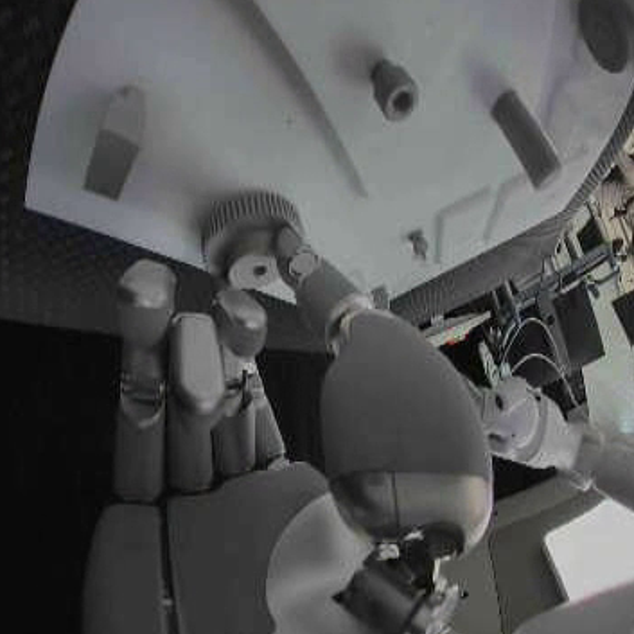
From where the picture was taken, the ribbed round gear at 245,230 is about 11.5 centimetres away.
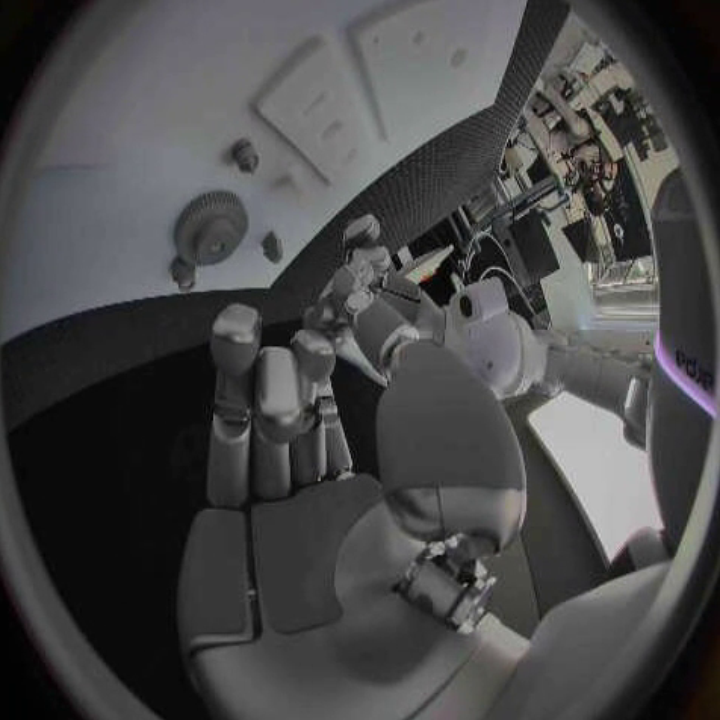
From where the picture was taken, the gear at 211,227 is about 10.8 centimetres away.
